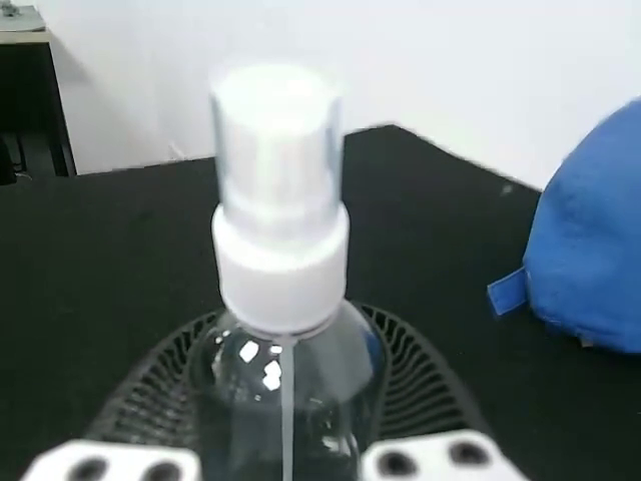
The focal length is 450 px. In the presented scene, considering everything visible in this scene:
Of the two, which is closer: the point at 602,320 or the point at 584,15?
the point at 602,320

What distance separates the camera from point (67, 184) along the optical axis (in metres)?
0.35

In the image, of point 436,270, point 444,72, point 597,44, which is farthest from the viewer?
point 444,72

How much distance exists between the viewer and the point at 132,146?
66.27 inches

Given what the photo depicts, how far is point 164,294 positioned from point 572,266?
20.7 centimetres

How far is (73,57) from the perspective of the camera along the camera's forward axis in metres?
1.49

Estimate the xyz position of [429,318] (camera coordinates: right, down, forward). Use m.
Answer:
(0.061, 0.044, 0.241)

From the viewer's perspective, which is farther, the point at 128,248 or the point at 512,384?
the point at 128,248

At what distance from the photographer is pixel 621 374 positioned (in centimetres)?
21.1

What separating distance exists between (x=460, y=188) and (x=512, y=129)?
141mm

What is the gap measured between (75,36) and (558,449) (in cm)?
170.1

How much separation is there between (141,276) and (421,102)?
1.406 feet

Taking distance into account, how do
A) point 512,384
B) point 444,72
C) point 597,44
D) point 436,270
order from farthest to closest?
point 444,72 → point 597,44 → point 436,270 → point 512,384

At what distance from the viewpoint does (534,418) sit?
0.626ft

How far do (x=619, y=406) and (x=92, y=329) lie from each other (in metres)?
0.24

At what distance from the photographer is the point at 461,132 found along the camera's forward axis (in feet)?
1.73

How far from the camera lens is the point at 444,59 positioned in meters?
0.52

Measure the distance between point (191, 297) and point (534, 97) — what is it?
38.1 cm

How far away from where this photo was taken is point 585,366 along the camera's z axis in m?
0.21

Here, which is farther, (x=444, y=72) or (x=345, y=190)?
(x=444, y=72)

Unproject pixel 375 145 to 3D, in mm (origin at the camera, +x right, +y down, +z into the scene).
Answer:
(60, -89, 452)

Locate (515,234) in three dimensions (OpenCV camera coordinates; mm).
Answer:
(141, -1, 320)

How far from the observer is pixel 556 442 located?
0.597ft
